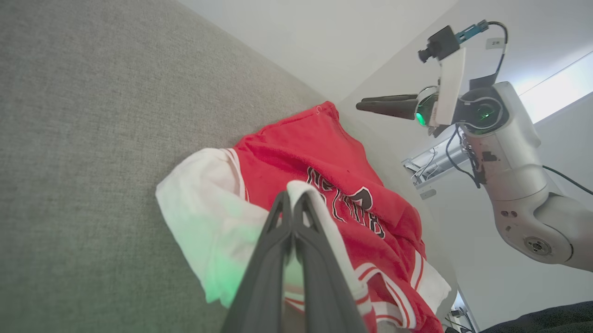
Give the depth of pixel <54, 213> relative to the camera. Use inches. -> 4.0 inches
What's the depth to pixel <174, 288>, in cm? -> 12.2 centimeters
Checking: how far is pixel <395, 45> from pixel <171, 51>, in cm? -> 68.4 centimeters
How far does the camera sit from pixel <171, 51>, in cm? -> 20.5 centimeters
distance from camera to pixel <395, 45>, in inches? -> 27.1 inches
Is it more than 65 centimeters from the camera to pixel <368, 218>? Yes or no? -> no
